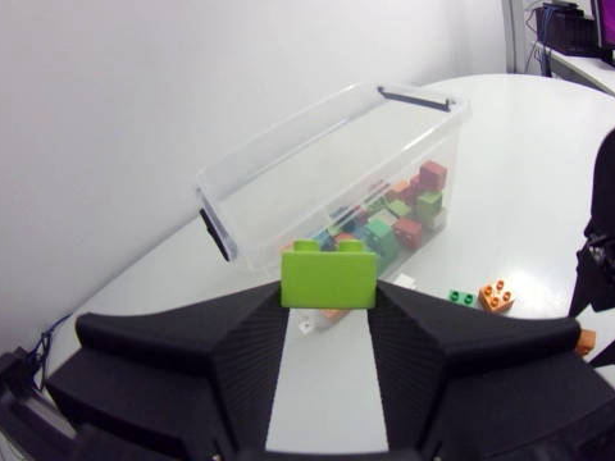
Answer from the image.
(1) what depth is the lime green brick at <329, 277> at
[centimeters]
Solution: I'd estimate 9.8 centimeters.
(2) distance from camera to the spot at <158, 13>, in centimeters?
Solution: Maybe 36.4 centimeters.
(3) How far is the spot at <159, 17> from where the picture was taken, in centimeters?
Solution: Looks like 36.9 centimeters.
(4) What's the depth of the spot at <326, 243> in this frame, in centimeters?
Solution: Depth: 24.1 centimeters.
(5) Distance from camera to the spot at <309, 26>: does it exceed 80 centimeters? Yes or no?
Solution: No
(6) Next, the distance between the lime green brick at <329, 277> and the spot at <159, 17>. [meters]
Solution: Around 0.556 meters.
